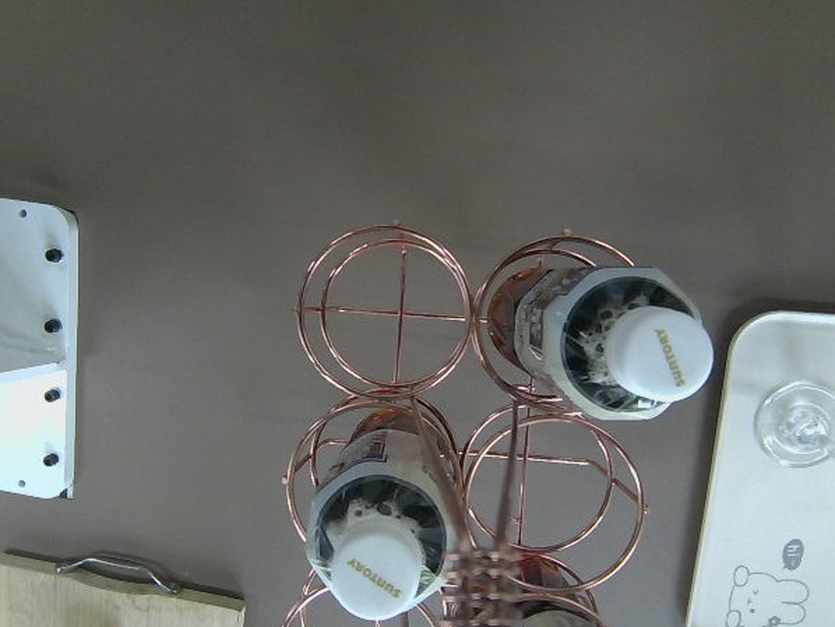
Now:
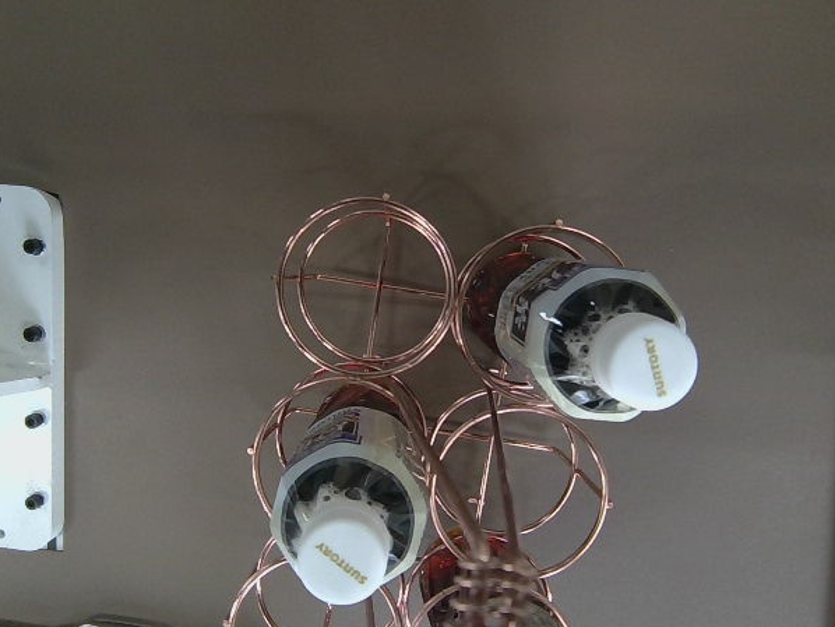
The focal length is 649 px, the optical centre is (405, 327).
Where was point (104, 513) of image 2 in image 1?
[107, 472]
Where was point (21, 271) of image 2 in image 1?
[43, 274]
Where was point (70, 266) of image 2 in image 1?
[83, 271]
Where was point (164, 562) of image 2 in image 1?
[155, 514]
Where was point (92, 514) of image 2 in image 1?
[98, 473]
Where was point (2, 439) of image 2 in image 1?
[24, 408]
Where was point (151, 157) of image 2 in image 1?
[154, 187]
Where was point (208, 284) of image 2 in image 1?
[198, 296]
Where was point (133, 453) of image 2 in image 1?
[132, 427]
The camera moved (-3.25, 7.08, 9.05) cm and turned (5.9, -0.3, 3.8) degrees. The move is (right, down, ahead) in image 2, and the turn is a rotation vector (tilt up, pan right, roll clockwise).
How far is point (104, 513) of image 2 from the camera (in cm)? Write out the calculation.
Same point in image 1: (107, 472)
Lens distortion: small
Corrected for the turn = (107, 472) rotated by (-5.9, 0.3, -3.8) degrees = (115, 564)
Disparity in y = 564 - 513 = 51 px
Pixels from centre = 564 - 327 = 237 px
Depth = (focal length · move down - pixels from centre · move ahead) / disparity = (649 · 7.08 - 237 · 9.05) / 51 = (4594.92 - 2144.85) / 51 = 2450.07 / 51 = 48.0 cm
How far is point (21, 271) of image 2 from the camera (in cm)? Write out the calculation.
Same point in image 1: (43, 274)
Lens distortion: small
Corrected for the turn = (43, 274) rotated by (-5.9, 0.3, -3.8) degrees = (47, 365)
Disparity in y = 365 - 271 = 94 px
Pixels from centre = 365 - 327 = 38 px
Depth = (focal length · move down - pixels from centre · move ahead) / disparity = (649 · 7.08 - 38 · 9.05) / 94 = (4594.92 - 343.9) / 94 = 4251.02 / 94 = 45.2 cm
